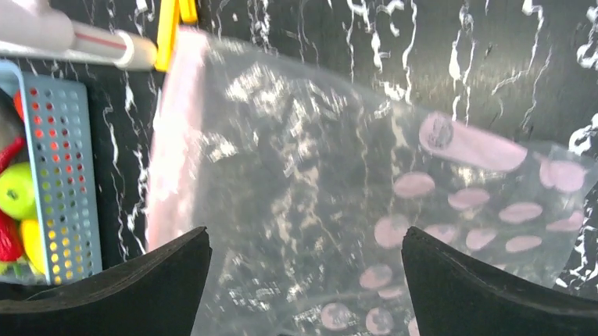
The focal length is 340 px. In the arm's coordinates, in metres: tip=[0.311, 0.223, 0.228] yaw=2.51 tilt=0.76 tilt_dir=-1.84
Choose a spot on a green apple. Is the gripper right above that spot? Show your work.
Green apple: pixel (15, 190)
Going straight down, the gripper lands at: (370, 176)
Error right in the image ≈ -0.409 m
Error up in the image ≈ -0.020 m
Image right, in the arm's axes = (cos(yaw), sin(yaw)) = (cos(2.51), sin(2.51)) = (-0.807, 0.590)
Image up, in the arm's axes = (-sin(yaw), cos(yaw)) = (-0.590, -0.807)
Move = error right * image right + error up * image up = -0.409 * (-0.807, 0.590) + (-0.020) * (-0.590, -0.807) = (0.342, -0.225) m
Goal = tip + move = (0.311, 0.223) + (0.342, -0.225) = (0.653, -0.002) m
Distance to move = sqrt(0.342^2 + (-0.225)^2) = 0.409 m
Lined up (within 0.02 m)? 0.409 >= 0.02, so no
